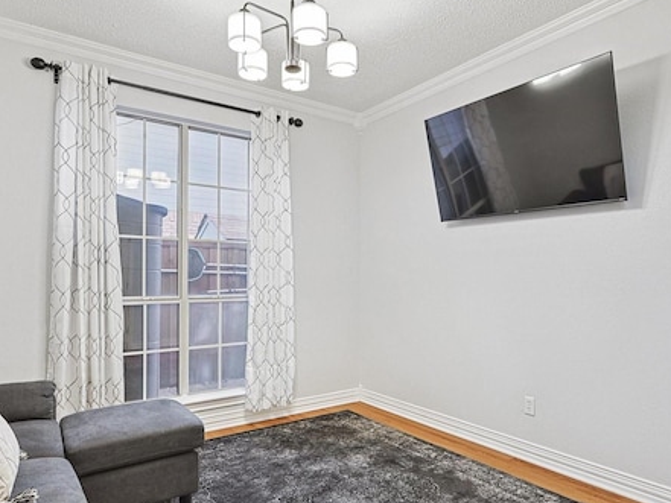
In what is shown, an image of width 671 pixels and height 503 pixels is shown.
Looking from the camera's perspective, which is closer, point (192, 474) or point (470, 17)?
point (192, 474)

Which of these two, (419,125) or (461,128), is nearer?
(461,128)

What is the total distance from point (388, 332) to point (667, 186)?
2457mm

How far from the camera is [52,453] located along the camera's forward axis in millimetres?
2052

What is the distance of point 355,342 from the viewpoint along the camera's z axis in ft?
15.1

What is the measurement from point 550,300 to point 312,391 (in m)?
2.26

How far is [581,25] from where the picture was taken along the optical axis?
9.48 ft

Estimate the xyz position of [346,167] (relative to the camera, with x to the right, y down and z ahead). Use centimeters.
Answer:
(11, -79, 461)

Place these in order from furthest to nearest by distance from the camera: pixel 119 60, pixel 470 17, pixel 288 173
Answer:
pixel 288 173 → pixel 119 60 → pixel 470 17

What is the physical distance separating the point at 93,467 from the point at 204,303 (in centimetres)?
187

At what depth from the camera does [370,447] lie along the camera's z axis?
3.29 meters

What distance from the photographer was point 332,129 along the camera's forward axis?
14.9 feet

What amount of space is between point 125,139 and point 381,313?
2.53 meters

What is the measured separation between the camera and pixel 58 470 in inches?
72.3

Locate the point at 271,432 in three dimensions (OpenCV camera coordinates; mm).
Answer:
(-488, 1392, 3627)

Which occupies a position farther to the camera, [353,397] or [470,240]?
[353,397]

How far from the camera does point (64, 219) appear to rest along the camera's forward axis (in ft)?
10.3

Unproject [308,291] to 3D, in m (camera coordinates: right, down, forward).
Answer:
(-0.24, 0.36, 4.32)

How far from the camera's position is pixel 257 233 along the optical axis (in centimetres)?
397

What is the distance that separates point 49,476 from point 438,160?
118 inches

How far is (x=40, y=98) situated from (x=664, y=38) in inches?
145

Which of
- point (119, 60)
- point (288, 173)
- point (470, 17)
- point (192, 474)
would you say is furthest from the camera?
point (288, 173)

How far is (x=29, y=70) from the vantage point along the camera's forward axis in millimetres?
3184
